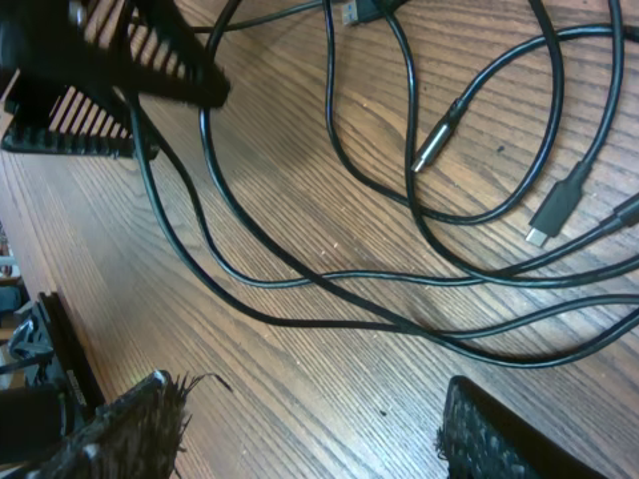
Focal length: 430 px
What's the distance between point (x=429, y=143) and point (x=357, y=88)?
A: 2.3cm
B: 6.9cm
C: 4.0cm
B
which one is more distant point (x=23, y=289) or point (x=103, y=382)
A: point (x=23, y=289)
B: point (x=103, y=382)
A
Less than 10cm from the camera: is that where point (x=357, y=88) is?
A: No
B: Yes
A
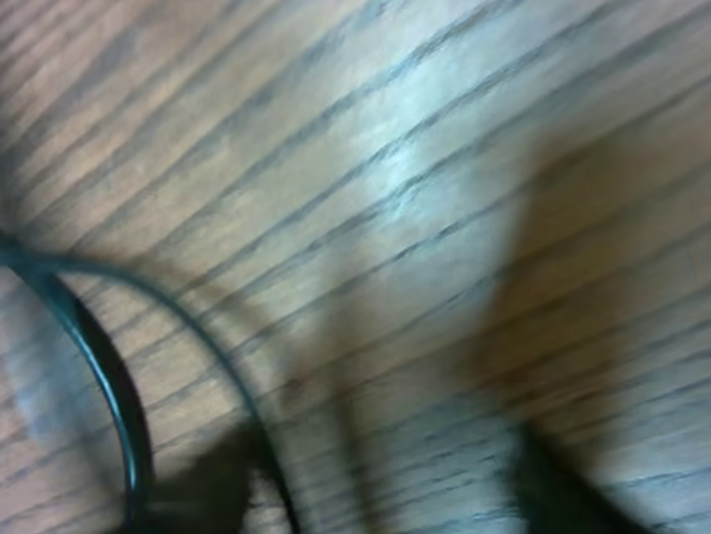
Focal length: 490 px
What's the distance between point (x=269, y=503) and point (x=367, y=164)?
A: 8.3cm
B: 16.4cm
A
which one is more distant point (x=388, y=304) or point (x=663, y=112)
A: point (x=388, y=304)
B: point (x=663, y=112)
A
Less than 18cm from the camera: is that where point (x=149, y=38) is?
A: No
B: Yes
B
